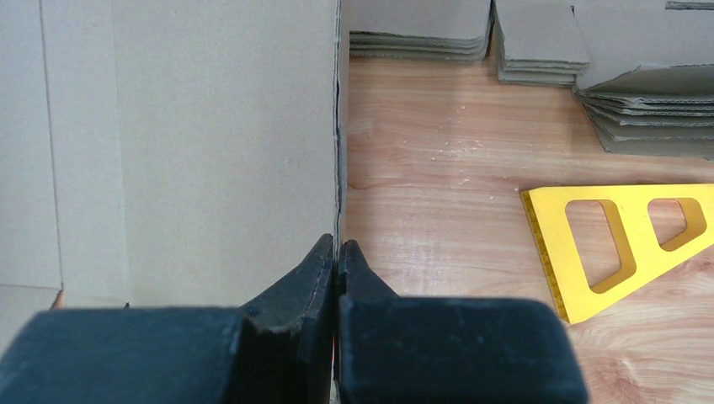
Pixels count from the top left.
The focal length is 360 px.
[request] Tell me the distance from the camera to the spot at pixel <96, 336>.
[reply] 1.3 inches
[request] Say the depth of the spot at pixel <50, 93>.
[reply] 10.4 inches
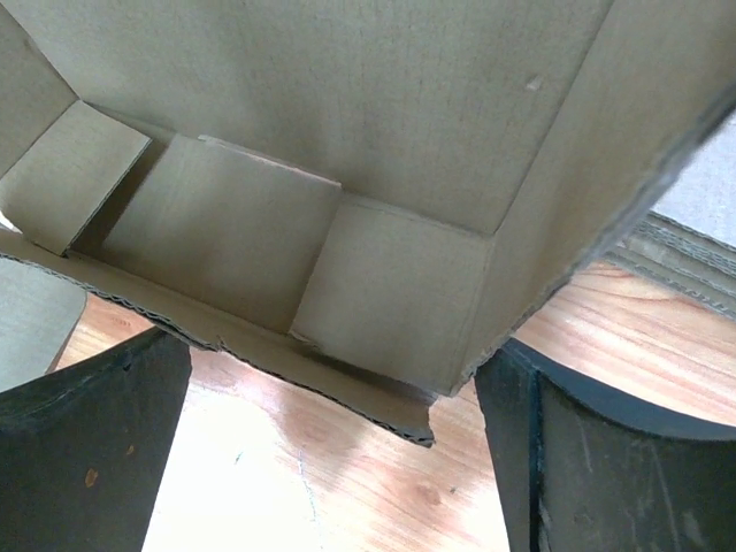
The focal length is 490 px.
[request] Tell me the distance from the camera to the spot at pixel <61, 90>.
[reply] 6.6 inches
[request] Say the depth of the spot at pixel <223, 156>.
[reply] 6.5 inches
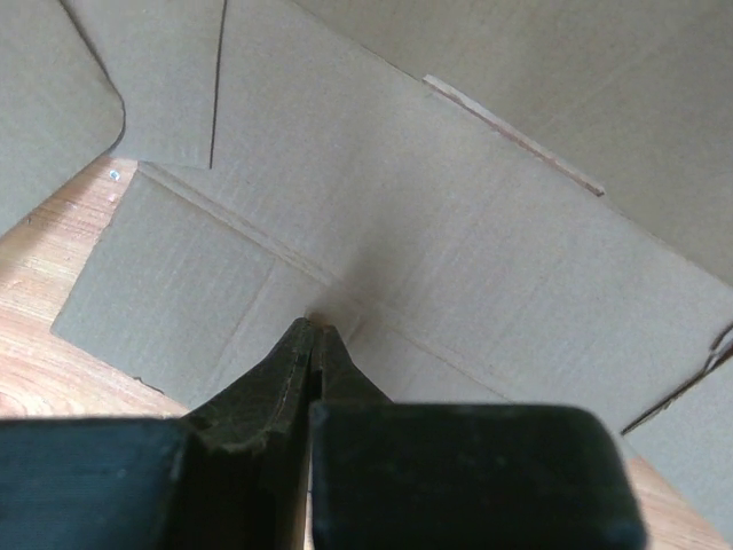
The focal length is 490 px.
[request] Tell me the distance from the camera to the spot at pixel <210, 70>.
[reply] 5.4 inches
[request] Say the depth of the spot at pixel <669, 421>.
[reply] 6.4 inches
